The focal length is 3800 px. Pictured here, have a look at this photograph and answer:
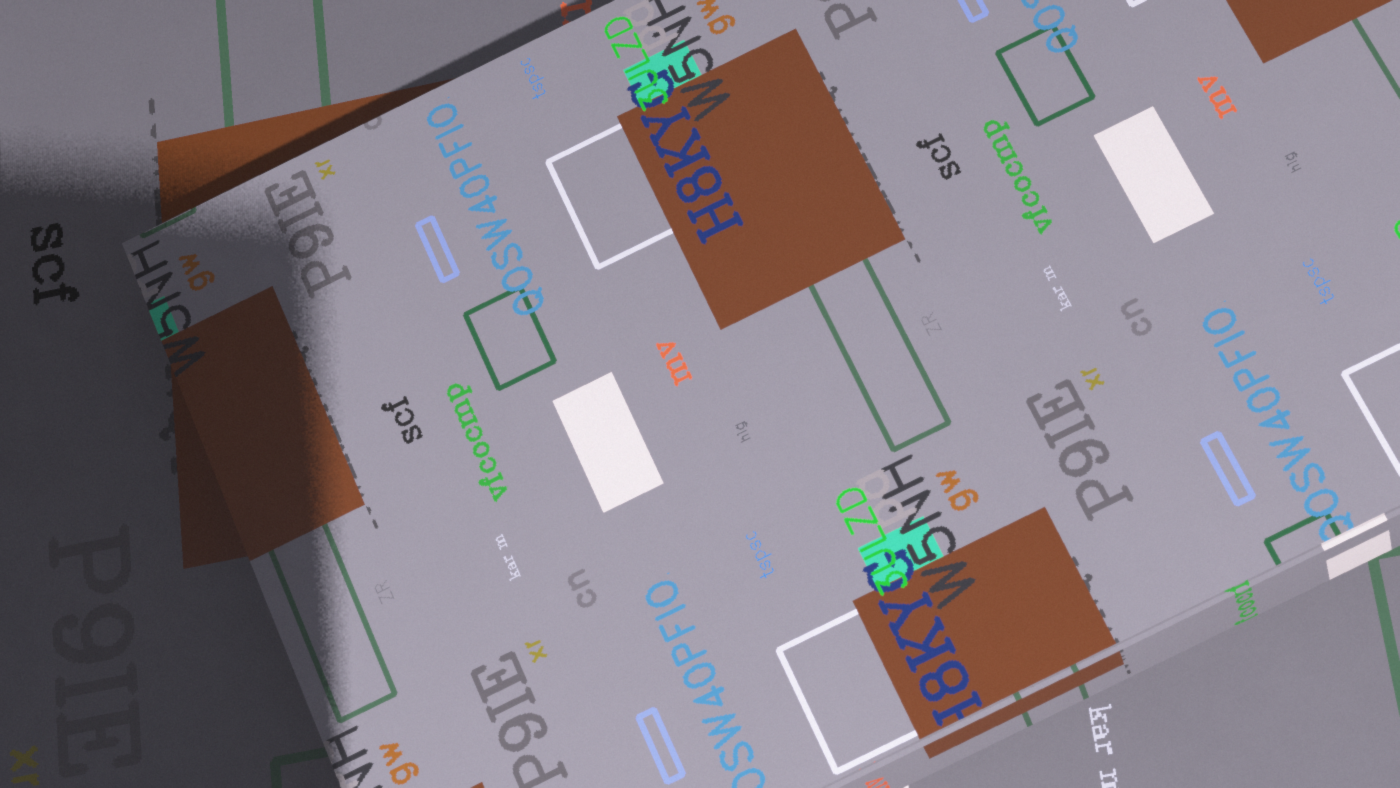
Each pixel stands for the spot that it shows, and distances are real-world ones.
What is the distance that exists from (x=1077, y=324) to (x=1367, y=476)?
0.186 feet

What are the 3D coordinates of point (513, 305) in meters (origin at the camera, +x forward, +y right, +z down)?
(0.673, -0.033, -0.016)

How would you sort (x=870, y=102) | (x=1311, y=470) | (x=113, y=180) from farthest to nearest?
1. (x=113, y=180)
2. (x=870, y=102)
3. (x=1311, y=470)

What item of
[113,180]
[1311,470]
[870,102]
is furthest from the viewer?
[113,180]

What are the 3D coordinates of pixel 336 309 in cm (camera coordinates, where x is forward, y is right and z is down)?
(68.1, -6.5, -1.5)

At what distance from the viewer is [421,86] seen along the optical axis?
713 mm

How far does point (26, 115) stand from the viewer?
729 mm

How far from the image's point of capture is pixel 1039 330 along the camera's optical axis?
0.649 m

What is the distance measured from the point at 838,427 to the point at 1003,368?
0.098 ft

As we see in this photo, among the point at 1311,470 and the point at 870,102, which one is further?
the point at 870,102

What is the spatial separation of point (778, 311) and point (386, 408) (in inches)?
2.81

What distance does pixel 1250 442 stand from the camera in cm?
63.3

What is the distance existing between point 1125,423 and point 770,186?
7.9 cm

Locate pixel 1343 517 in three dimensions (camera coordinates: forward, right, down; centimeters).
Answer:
(62.4, 10.6, 2.0)

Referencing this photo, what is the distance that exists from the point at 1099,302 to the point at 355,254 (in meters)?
0.135

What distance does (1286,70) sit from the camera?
0.659 m

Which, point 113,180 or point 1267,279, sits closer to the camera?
point 1267,279

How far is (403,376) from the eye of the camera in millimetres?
672

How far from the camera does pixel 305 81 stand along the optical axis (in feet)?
2.358

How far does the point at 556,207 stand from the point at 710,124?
3.1 centimetres

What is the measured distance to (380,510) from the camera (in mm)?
663

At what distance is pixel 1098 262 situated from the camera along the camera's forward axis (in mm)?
652
